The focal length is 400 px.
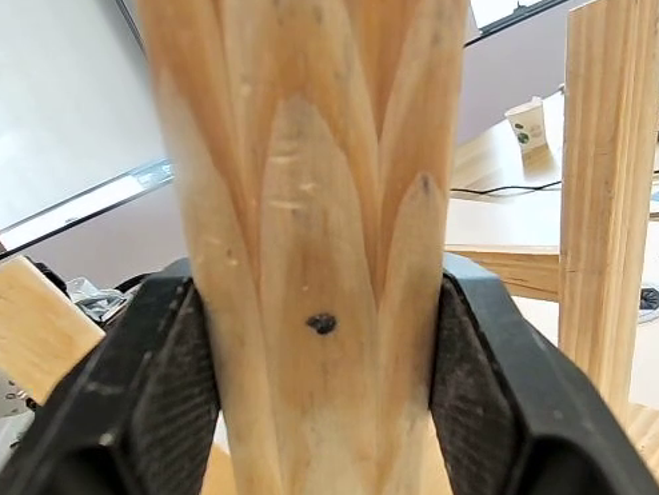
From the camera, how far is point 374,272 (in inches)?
2.67

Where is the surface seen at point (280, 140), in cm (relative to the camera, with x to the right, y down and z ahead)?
(-0.7, -1.6, 6.0)

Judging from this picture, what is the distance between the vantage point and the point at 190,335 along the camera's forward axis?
6.7 cm

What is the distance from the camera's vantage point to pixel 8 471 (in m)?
0.05

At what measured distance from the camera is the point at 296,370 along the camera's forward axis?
7.3 centimetres

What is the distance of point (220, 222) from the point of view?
0.07 m

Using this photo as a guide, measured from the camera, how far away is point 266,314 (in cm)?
6.9

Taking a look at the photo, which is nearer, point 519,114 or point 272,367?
point 272,367

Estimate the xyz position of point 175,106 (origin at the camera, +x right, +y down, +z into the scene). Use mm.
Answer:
(-23, -21, 60)

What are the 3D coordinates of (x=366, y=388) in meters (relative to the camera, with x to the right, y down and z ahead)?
(0.007, 0.026, 0.076)

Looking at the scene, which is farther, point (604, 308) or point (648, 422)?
point (648, 422)

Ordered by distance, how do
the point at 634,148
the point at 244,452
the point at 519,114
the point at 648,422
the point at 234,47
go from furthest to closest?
the point at 519,114 → the point at 648,422 → the point at 634,148 → the point at 244,452 → the point at 234,47

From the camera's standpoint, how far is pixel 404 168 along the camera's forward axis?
0.211 feet

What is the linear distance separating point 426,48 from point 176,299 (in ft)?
0.18

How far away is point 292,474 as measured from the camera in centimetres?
8.3

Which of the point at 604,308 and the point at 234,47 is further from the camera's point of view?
the point at 604,308

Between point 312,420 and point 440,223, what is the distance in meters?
0.04

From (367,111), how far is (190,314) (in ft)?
0.14

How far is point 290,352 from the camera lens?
0.236 ft

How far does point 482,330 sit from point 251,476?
59 mm

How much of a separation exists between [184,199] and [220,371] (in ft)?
0.11

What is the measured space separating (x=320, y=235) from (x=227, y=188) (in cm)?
1.6

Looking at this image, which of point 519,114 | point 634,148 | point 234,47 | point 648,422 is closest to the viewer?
point 234,47
